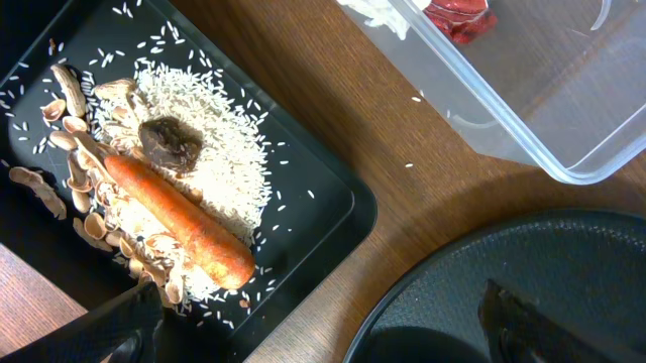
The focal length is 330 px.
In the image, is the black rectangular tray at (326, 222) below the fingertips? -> no
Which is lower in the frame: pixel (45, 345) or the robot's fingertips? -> pixel (45, 345)
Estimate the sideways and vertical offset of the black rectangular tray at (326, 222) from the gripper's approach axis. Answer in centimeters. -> right: 0.2 cm, down: 6.7 cm
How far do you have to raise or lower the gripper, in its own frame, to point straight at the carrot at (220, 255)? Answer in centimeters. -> down: 7.0 cm
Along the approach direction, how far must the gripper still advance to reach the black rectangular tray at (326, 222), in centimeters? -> 14.3 cm
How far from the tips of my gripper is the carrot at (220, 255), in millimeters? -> 146 mm
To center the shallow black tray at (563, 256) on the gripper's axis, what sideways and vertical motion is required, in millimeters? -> right: 194 mm, down: 97 mm
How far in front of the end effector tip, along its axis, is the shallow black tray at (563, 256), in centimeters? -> 13.9 cm
